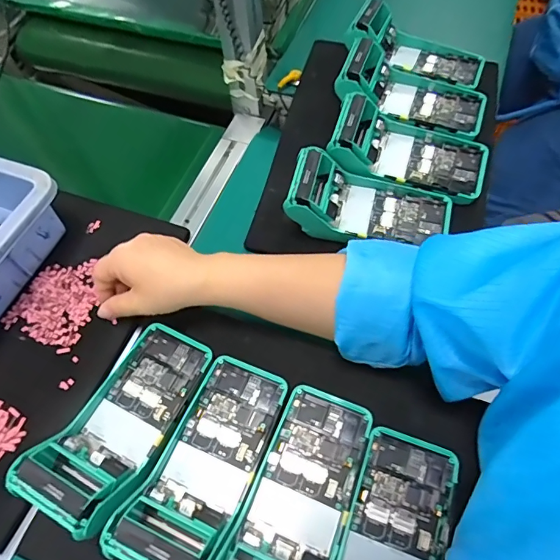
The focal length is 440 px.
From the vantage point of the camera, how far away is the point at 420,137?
0.504m

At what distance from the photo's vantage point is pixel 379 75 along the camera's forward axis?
514mm

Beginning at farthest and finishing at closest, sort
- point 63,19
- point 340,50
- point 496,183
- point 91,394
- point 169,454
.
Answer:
point 496,183 > point 63,19 > point 340,50 > point 91,394 > point 169,454

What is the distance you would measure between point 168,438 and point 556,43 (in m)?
0.821

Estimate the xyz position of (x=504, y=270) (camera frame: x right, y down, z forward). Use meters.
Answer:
(0.141, -0.006, 0.275)

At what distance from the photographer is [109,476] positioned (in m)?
0.329

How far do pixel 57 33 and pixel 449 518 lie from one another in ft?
2.745

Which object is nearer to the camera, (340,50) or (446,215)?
(446,215)

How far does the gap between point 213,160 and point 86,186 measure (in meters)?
0.461

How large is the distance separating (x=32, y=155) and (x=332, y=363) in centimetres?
73.8

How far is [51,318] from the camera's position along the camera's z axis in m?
0.447

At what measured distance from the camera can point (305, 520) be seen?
353 millimetres

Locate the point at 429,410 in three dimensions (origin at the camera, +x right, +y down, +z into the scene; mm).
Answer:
(133, 116, 388)

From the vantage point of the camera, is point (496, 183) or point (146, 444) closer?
point (146, 444)

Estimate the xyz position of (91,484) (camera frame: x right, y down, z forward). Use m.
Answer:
(-0.138, 0.149, 0.318)

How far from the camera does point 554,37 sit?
0.707 metres

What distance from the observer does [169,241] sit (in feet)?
1.391

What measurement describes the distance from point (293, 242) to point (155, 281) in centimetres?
16.7

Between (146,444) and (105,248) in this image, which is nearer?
(146,444)

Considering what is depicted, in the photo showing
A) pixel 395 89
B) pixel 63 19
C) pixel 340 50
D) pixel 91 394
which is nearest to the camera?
pixel 91 394

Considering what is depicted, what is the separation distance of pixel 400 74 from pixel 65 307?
0.469m

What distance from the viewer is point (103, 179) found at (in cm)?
91.9

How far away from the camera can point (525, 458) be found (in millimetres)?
247
